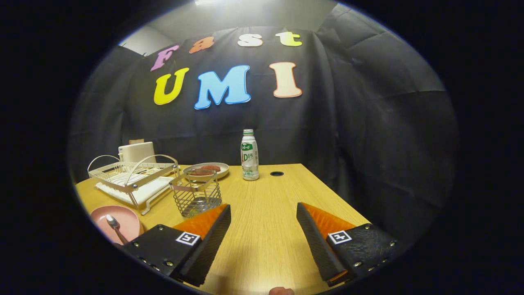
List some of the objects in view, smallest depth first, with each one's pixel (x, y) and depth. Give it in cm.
white bottle: [249, 160], 45.5 cm
white plate: [224, 167], 58.3 cm
colorful letter: [234, 80], 66.3 cm
colorful letter: [286, 87], 66.7 cm

